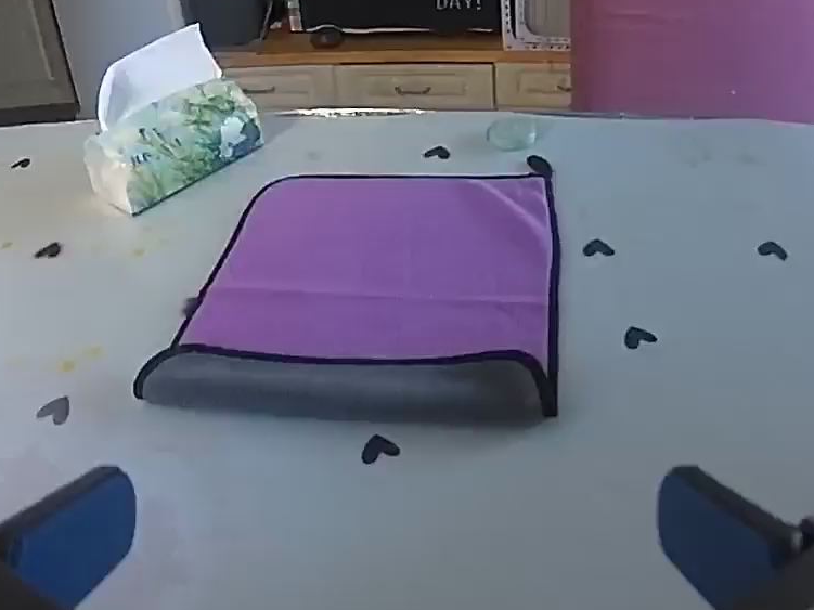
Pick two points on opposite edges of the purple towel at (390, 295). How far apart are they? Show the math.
Actual size ≈ 29.7 cm
Endpoints: (201, 292), (555, 298)
Size in pixels = √((555 - 201)² + (298 - 292)²) = 354 px
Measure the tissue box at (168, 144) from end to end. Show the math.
Actual size ≈ 19.2 cm
Endpoints: (92, 187), (249, 100)
Size in pixels = √((249 - 92)² + (187 - 100)²) = 179 px
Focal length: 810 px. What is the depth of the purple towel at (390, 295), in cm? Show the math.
Depth = focal length × actual size / size in pixels = 810 × 29.7 / 354 = 68.0 cm
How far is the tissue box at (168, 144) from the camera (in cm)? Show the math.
Depth = focal length × actual size / size in pixels = 810 × 19.2 / 179 = 86.9 cm
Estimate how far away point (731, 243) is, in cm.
68.1
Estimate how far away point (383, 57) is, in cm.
237.5
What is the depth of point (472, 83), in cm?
237.2
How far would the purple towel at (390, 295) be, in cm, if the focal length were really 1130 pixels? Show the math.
Depth = focal length × actual size / size in pixels = 1130 × 29.7 / 354 = 94.8 cm
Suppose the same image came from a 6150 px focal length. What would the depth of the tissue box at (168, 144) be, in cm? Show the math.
Depth = focal length × actual size / size in pixels = 6150 × 19.2 / 179 = 659.7 cm
